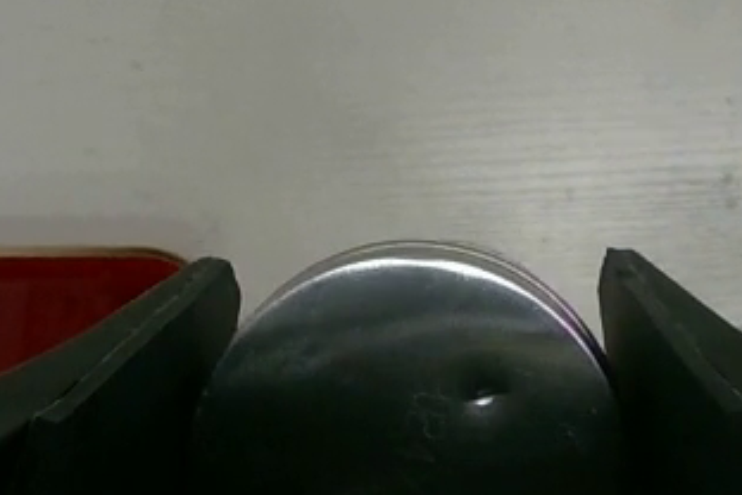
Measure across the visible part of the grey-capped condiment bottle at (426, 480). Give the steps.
Actual span ≈ 5.0 cm
Endpoints: (191, 480), (626, 480)
Span in pixels = 626 - 191 = 435 px
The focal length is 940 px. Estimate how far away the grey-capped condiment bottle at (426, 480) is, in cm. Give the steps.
Depth = focal length × actual span / span in pixels = 940 × 5.0 / 435 = 10.8 cm
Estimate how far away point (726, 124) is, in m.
0.316
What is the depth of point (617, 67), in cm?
32.0
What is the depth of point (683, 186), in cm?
31.2
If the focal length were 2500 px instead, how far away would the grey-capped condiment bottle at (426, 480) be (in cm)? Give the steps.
Depth = focal length × actual span / span in pixels = 2500 × 5.0 / 435 = 28.7 cm
